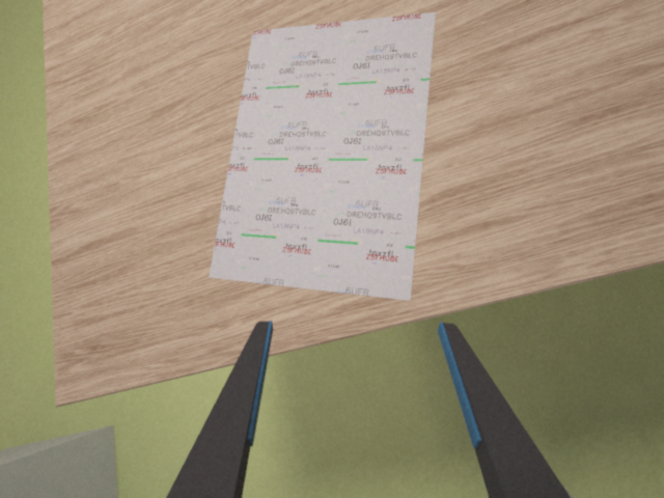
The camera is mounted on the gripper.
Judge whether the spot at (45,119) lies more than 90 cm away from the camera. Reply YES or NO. YES
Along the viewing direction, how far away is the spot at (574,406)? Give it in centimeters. The camera sees the spot at (574,406) at a depth of 99.6 cm.
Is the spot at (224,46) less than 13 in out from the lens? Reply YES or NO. NO
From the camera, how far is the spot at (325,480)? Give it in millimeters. Looking through the camera, the spot at (325,480) is about 1131 mm away.
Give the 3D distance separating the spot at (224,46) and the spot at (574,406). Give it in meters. The estimated distance from the spot at (574,406) to the spot at (224,46) is 1.229 m.
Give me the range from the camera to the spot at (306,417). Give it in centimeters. The spot at (306,417) sits 118.3 cm from the camera.
